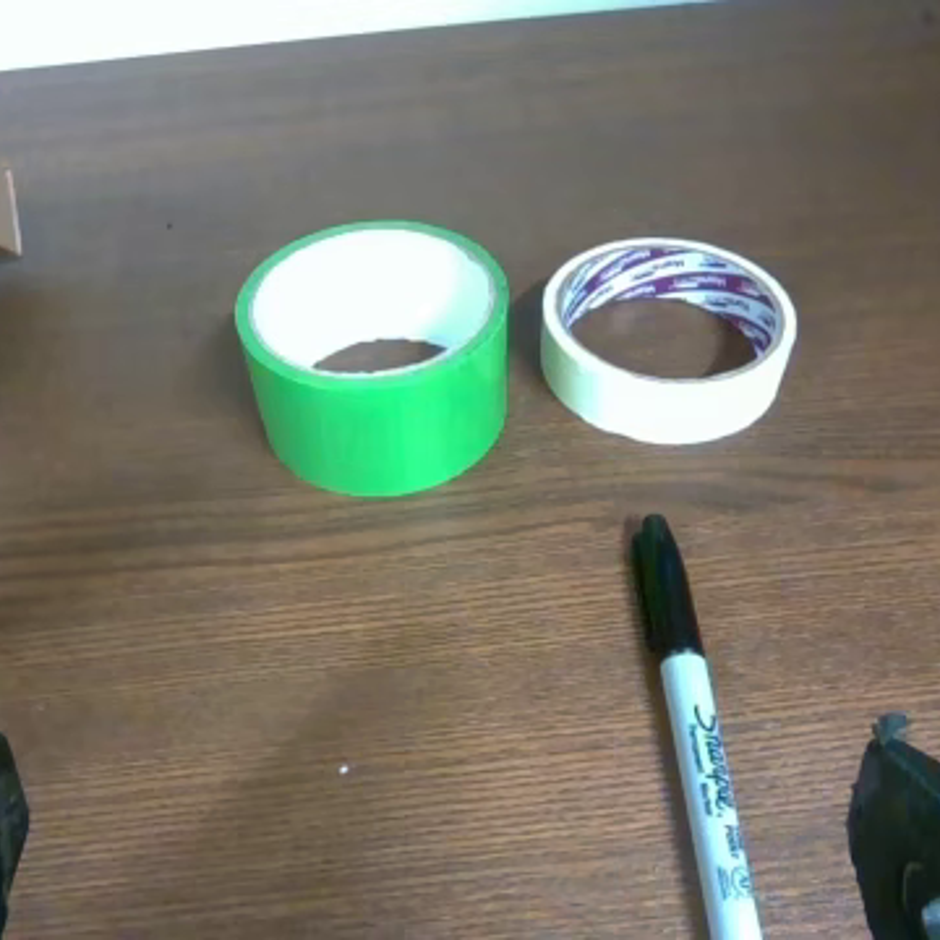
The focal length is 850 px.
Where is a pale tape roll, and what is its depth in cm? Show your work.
Location: (651, 408)
Endpoints: (541, 340), (792, 340)
Span in pixels = 792 - 541 = 251 px
True span ≈ 8.6 cm
Depth = focal length * true span / span in pixels = 850 * 8.6 / 251 = 29.1 cm
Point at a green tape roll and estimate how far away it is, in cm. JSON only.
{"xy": [374, 432], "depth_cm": 26.4}
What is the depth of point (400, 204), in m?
0.411
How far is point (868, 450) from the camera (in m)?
0.291
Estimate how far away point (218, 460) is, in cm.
30.1
